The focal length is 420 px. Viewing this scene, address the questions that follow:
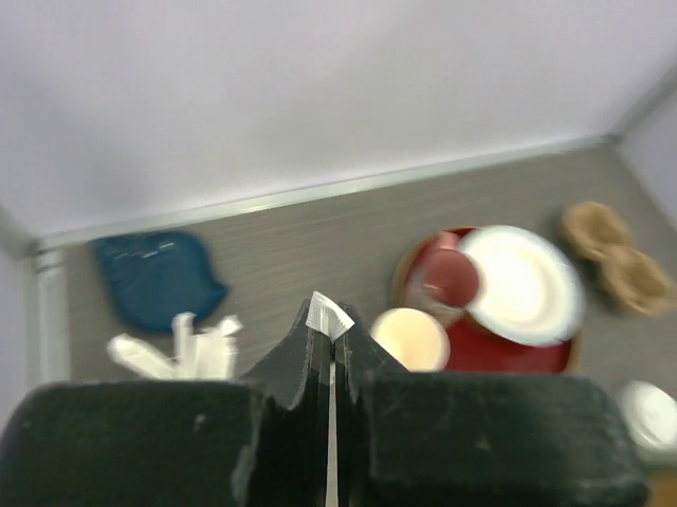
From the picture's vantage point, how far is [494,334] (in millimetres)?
659

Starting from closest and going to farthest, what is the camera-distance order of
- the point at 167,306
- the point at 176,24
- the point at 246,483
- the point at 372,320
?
1. the point at 246,483
2. the point at 176,24
3. the point at 167,306
4. the point at 372,320

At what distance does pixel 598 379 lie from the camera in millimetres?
655

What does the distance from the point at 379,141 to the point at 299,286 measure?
28.4 centimetres

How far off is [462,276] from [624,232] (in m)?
0.379

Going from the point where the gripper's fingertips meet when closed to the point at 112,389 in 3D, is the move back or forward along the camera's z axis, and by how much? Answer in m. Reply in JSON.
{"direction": "back", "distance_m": 0.116}

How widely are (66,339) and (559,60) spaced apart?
86.4 centimetres

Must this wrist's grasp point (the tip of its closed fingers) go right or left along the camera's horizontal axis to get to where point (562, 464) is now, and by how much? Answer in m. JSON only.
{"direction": "right", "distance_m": 0.019}

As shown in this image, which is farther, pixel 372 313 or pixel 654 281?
pixel 654 281

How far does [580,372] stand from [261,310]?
1.682 feet

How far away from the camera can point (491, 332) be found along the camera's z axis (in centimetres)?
66.1

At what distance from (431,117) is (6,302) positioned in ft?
2.295

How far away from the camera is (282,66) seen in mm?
518

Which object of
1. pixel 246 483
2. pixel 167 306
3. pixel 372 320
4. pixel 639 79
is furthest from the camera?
pixel 639 79

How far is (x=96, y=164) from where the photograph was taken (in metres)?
0.559

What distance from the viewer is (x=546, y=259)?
0.699 meters

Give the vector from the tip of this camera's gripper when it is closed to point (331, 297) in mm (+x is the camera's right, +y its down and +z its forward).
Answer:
(-9, 47, 505)

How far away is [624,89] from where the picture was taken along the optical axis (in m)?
0.812

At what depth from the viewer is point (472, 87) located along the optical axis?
0.665m

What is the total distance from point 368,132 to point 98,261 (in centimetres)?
45.7

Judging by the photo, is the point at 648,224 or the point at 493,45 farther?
the point at 648,224

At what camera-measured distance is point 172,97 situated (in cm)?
50.7

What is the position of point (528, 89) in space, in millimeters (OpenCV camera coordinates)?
(327, -289, 713)

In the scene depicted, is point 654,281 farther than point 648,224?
No

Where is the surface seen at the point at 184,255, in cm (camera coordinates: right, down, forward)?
(-23.3, -0.1, 62.3)

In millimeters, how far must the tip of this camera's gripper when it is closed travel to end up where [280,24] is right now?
430

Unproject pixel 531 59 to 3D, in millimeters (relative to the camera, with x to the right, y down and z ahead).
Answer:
(304, -311, 652)
